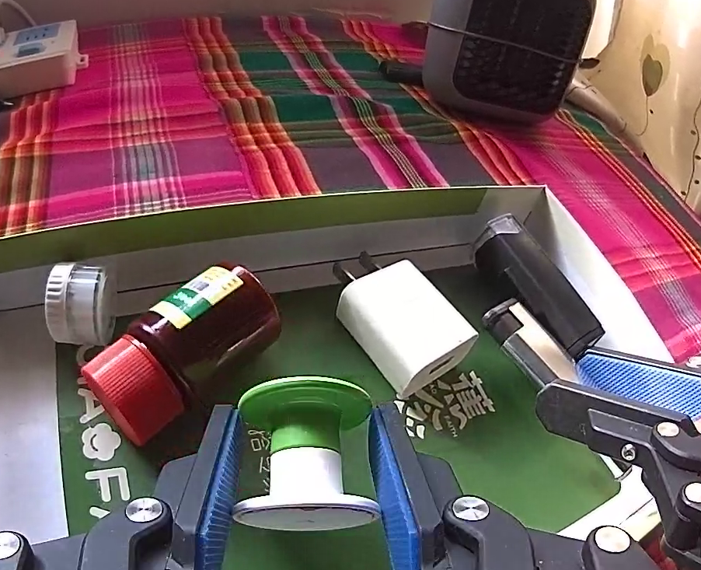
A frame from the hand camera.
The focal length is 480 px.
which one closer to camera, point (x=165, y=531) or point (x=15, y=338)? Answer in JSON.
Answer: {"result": "point (x=165, y=531)"}
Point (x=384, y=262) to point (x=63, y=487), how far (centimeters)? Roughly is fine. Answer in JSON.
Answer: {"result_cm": 15}
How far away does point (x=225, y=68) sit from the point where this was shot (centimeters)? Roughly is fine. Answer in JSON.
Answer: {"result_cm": 30}
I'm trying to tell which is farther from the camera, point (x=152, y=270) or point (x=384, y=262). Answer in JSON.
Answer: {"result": "point (x=384, y=262)"}
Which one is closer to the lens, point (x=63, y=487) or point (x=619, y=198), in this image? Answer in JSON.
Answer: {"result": "point (x=63, y=487)"}
